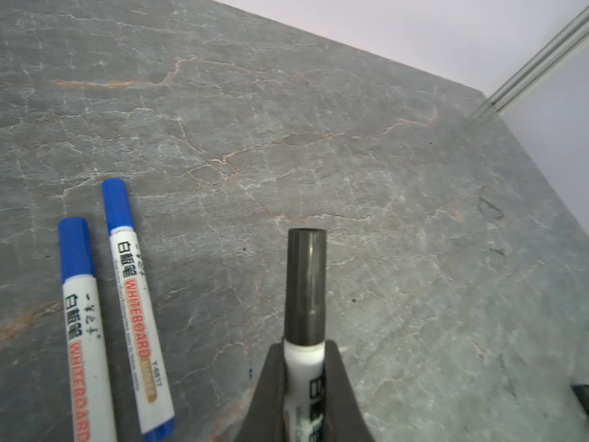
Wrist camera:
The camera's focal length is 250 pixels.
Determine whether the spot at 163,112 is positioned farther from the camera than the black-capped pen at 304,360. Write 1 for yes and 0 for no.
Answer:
1
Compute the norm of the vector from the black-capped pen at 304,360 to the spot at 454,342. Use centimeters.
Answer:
19.8 centimeters
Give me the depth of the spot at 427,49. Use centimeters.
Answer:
44.3 centimeters
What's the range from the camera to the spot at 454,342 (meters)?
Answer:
0.212 meters
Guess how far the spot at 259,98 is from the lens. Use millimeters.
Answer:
266 millimeters
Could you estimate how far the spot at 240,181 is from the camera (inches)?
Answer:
8.3 inches
